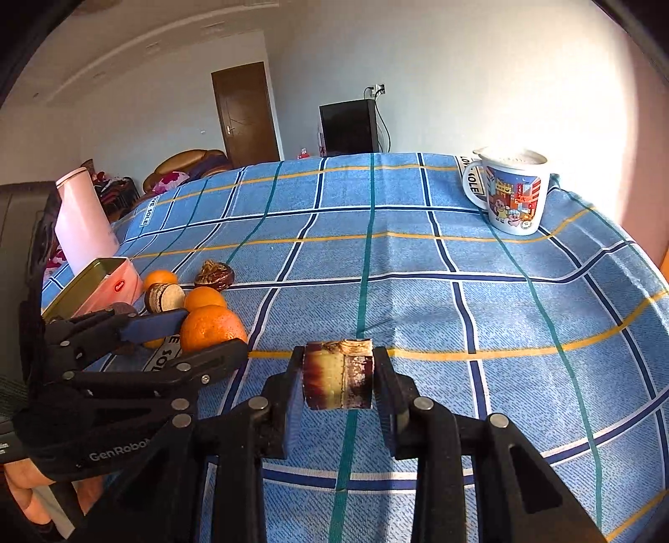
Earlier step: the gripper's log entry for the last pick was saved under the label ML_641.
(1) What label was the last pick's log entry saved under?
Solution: ML_641
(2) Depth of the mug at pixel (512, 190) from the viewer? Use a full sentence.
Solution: The depth of the mug at pixel (512, 190) is 22.6 centimetres.
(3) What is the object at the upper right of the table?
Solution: It is a white mug with a colourful picture on its side.
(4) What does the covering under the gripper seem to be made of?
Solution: It seems to be made of woven fabric.
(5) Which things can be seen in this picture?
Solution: Gripper, brown-and-cream block, mug, orange fruits, pink container, tray, plaid cloth, door, black screen, sofa
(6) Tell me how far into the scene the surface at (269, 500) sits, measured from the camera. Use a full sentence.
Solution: The distance between the lens and the surface at (269, 500) is 9.1 centimetres.
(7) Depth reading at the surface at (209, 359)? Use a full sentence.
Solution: The camera sees the surface at (209, 359) at a depth of 11.8 centimetres.
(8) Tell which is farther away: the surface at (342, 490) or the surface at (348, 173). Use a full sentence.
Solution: As for the surface at (342, 490) and the surface at (348, 173), the farther away is the surface at (348, 173).
